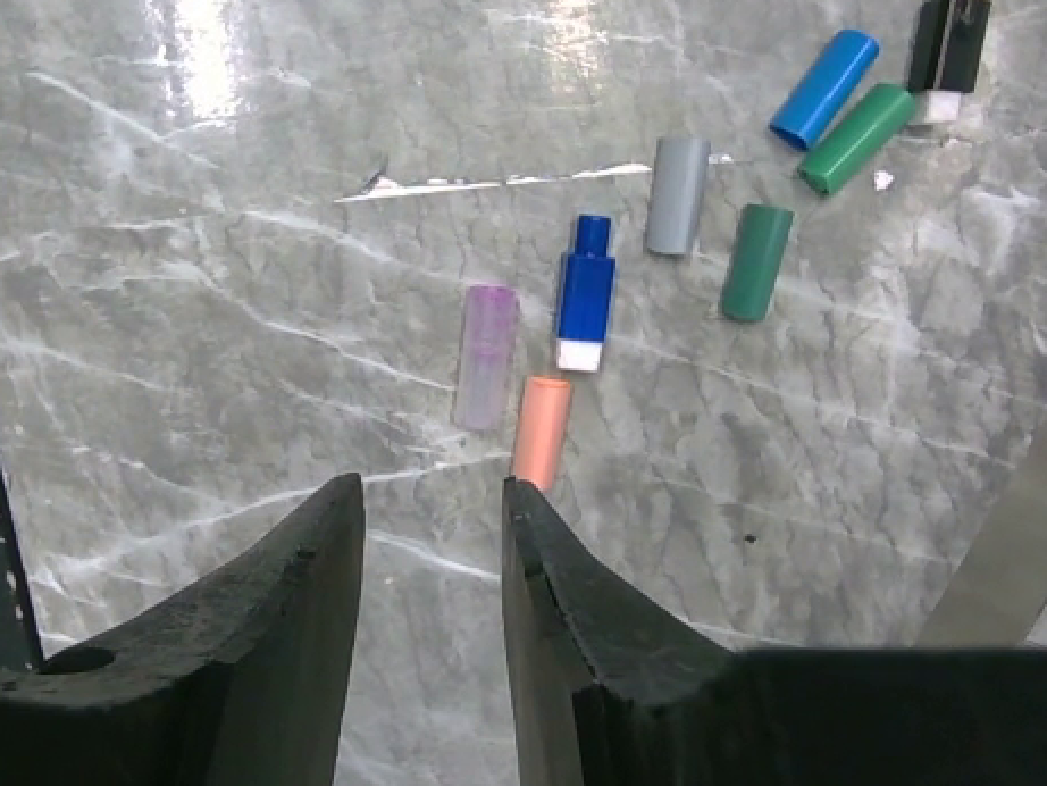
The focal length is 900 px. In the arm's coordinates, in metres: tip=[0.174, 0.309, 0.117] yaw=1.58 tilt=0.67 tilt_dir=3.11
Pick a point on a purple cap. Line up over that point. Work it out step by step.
Purple cap: at (491, 312)
Spot straight below the gripper: (434, 375)
Offset right in the image ≈ 0.015 m
Offset up in the image ≈ 0.019 m
Image right, in the arm's axes = (cos(yaw), sin(yaw)) = (cos(1.58), sin(1.58)) = (-0.009, 1.000)
Image up, in the arm's axes = (-sin(yaw), cos(yaw)) = (-1.000, -0.009)
Move = offset right · image right + offset up · image up = 0.015 · (-0.009, 1.000) + 0.019 · (-1.000, -0.009) = (-0.019, 0.015) m
Goal = tip + move = (0.174, 0.309) + (-0.019, 0.015) = (0.155, 0.324) m
Length of the move = √((-0.019)² + 0.015²) = 0.024 m
Lined up already (within 0.02 m)? 0.024 ≥ 0.02, so no
